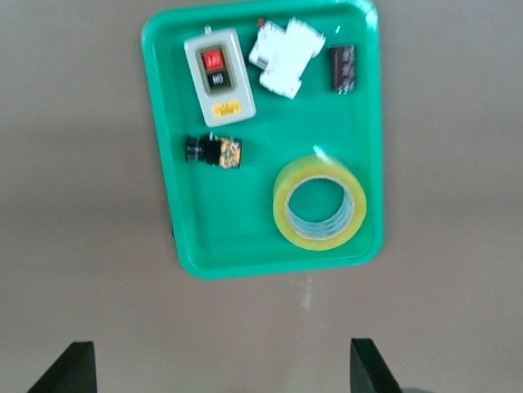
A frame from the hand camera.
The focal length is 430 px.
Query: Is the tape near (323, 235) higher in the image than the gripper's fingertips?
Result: Yes
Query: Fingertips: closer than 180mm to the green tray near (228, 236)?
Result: No
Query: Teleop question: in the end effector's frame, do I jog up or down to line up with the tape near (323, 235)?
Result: Down
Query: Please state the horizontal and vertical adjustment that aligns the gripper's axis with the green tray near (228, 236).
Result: 23mm to the left / 43mm down
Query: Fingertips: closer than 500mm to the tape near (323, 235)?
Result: Yes
